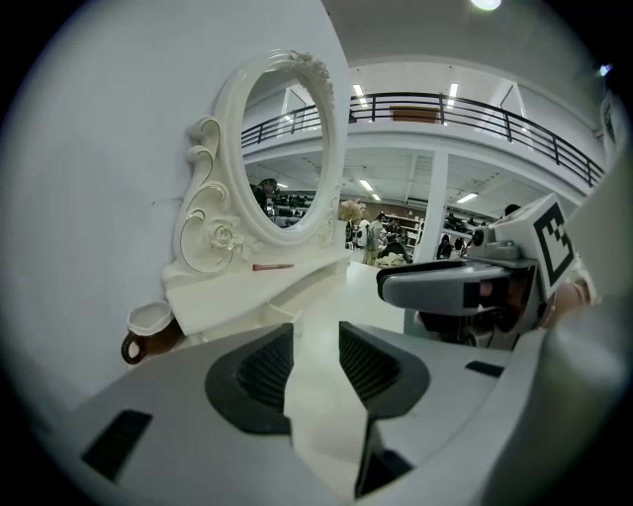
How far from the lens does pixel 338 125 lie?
0.57 metres

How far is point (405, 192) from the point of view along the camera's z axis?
373.2 cm

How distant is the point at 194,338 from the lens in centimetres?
17.6

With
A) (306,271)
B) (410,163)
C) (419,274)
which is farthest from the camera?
(410,163)

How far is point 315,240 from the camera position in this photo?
2.079 ft

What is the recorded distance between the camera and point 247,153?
3555 millimetres

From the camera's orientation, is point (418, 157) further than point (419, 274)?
Yes

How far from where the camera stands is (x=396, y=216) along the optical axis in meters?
4.00

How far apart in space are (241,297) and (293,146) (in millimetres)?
3736

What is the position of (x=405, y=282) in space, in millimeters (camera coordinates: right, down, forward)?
(64, 21, 98)

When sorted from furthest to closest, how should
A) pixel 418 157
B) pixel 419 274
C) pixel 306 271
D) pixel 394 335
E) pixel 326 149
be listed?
1. pixel 418 157
2. pixel 326 149
3. pixel 306 271
4. pixel 419 274
5. pixel 394 335

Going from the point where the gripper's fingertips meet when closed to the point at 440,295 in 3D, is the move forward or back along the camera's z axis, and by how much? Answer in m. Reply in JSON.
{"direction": "back", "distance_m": 0.026}

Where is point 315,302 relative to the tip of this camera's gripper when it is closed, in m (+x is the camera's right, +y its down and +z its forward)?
(-0.012, 0.092, 0.312)

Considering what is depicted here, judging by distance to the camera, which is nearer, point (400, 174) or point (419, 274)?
point (419, 274)

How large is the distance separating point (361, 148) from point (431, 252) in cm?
216.6

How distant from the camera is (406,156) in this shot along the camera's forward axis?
93.98 inches

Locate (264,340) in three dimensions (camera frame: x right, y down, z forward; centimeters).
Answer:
(-2.8, 4.6, 7.0)

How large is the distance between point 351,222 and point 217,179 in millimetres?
725

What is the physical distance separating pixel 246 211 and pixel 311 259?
28.1cm

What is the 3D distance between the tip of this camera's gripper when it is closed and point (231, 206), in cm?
30.5

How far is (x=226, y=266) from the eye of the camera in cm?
31.2

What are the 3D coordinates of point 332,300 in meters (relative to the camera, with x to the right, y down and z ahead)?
(0.051, 0.148, 0.447)

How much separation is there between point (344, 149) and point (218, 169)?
0.80 meters

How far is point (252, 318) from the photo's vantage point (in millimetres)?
270

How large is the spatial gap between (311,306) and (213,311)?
10.26 inches

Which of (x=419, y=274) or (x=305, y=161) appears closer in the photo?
(x=419, y=274)

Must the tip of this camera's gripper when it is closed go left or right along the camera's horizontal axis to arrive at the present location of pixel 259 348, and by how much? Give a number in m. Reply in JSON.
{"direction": "left", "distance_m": 0.035}
